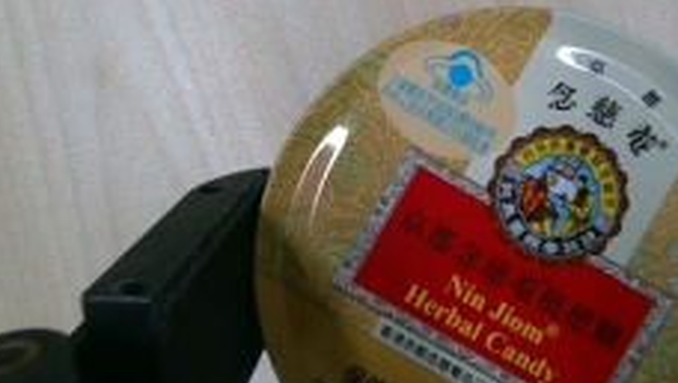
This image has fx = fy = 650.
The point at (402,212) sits seven centimetres from the camera.
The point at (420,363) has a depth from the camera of seven centimetres.
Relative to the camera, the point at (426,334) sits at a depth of seven centimetres.
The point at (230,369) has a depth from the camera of eight centimetres.
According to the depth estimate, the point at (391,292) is seven centimetres from the camera.
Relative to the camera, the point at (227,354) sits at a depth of eight centimetres.
